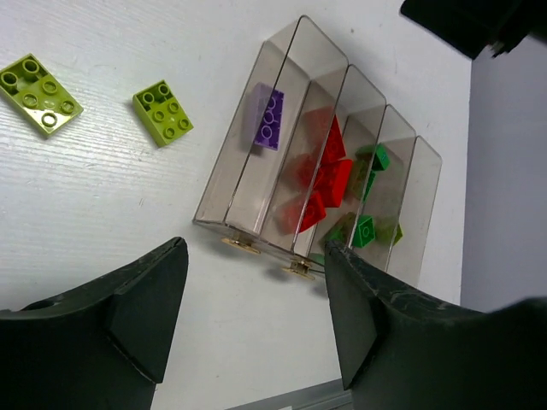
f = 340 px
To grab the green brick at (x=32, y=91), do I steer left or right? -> Pretty sure it's left.
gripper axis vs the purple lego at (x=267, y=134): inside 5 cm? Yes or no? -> no
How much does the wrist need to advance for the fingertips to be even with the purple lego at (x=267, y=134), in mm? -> About 201 mm, forward only.
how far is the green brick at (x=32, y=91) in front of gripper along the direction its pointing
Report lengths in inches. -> That'd be 4.9 in.
